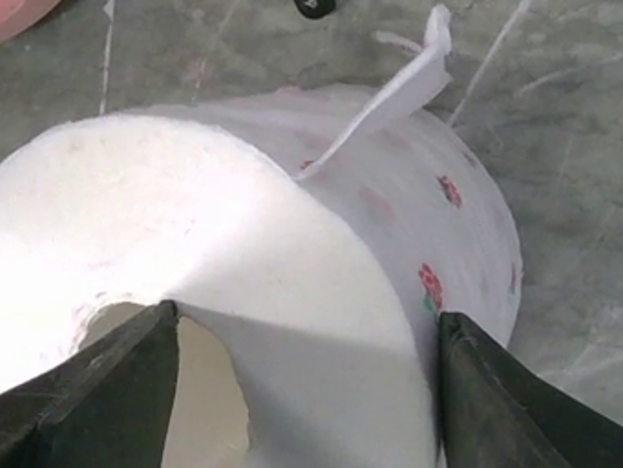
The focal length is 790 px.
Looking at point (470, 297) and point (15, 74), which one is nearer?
point (470, 297)

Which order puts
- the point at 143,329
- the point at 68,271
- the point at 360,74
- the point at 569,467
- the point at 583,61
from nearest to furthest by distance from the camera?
the point at 569,467
the point at 143,329
the point at 68,271
the point at 583,61
the point at 360,74

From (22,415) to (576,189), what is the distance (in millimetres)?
177

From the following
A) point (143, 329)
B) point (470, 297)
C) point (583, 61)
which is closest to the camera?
point (143, 329)

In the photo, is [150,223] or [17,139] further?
[17,139]

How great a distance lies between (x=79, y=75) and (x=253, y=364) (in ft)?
0.56

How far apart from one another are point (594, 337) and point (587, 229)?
33mm

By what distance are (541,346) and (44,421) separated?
0.595ft

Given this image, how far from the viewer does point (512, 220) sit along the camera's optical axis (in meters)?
0.23

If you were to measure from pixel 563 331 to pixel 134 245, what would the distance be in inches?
5.68

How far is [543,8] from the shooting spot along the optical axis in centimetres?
22.0

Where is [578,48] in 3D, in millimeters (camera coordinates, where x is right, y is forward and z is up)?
(75, 219, 52)

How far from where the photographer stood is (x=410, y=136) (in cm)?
19.9

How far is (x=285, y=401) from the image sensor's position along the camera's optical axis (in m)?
0.14

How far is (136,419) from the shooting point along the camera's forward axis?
12.1 cm

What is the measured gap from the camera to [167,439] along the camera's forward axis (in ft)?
0.51

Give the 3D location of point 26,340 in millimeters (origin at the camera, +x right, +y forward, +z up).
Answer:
(-57, 161, -21)

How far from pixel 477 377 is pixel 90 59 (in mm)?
210

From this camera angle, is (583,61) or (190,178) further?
(583,61)

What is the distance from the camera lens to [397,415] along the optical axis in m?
0.14

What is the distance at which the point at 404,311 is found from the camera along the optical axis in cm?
13.4

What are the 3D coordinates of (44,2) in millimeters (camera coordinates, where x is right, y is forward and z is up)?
(-85, 254, 74)

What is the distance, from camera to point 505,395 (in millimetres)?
98
